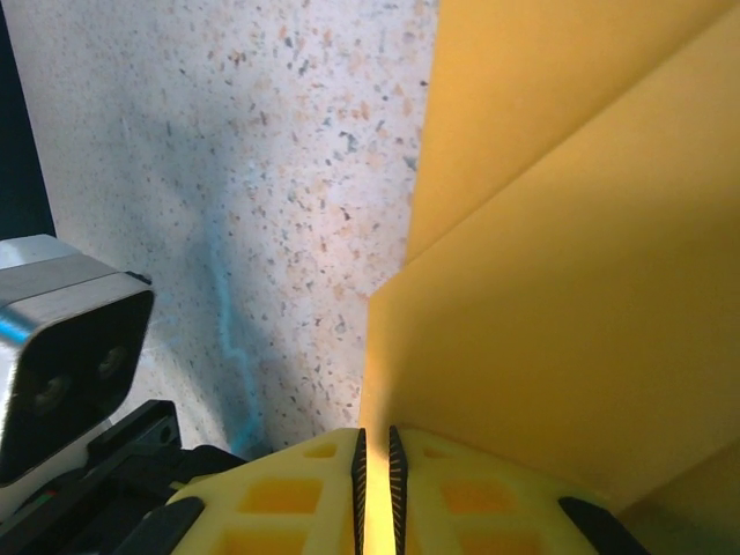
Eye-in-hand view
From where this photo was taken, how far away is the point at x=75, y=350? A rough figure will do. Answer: 4 in or so.
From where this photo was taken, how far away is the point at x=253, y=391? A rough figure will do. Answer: 6 in or so.
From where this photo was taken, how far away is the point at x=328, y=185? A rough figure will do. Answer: 4 in or so.
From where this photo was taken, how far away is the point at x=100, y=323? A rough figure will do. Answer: 4 in or so.
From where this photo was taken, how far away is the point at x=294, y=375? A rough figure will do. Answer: 5 in or so.
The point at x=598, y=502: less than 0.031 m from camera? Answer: Nope
